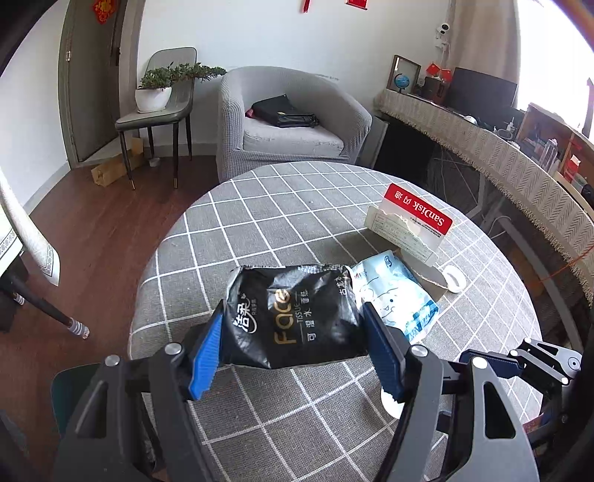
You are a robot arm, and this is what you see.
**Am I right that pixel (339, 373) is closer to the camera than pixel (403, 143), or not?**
yes

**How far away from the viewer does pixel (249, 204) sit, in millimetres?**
238 mm

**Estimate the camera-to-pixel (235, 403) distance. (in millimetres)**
103 mm

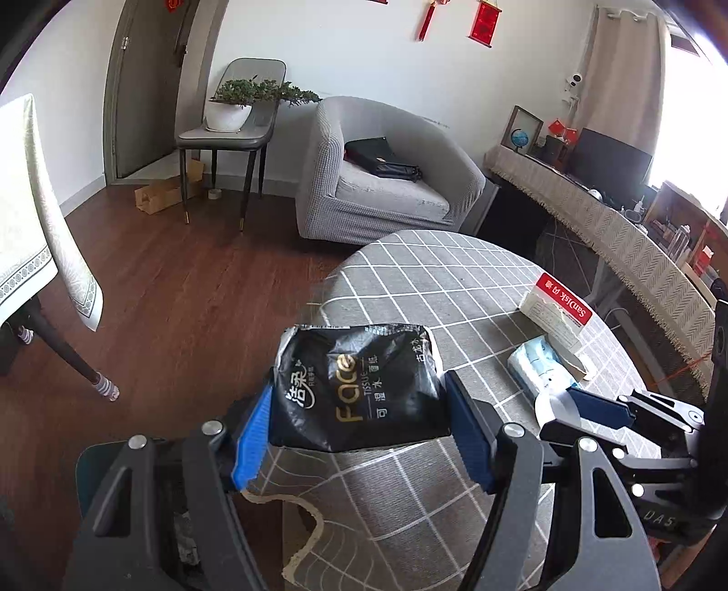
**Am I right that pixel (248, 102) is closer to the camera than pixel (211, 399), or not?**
no

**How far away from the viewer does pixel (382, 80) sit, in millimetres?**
1150 mm

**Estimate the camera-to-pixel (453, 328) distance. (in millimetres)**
232 mm

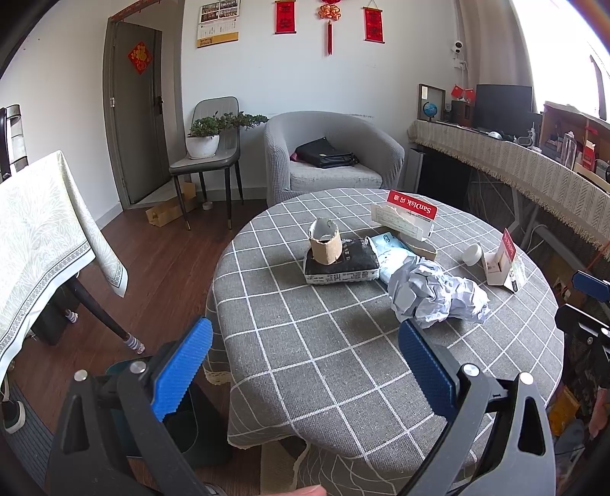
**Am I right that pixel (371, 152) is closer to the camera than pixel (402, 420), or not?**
no

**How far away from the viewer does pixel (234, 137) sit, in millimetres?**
1391 mm

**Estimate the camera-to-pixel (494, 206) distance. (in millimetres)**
1165 mm

